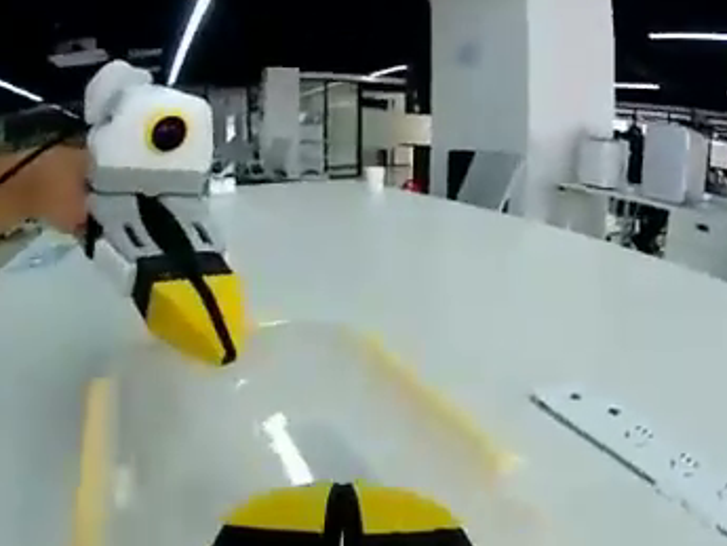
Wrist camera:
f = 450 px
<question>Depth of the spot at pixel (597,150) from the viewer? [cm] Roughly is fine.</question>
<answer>around 229 cm</answer>
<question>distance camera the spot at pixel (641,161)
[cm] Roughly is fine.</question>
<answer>around 226 cm</answer>
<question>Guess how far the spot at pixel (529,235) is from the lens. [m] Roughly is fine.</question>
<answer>around 0.89 m</answer>
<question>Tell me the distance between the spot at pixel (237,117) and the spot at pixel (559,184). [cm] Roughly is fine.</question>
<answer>around 508 cm</answer>
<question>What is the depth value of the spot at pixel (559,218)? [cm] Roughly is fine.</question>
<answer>around 294 cm</answer>
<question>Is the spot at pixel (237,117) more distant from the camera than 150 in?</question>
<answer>yes</answer>
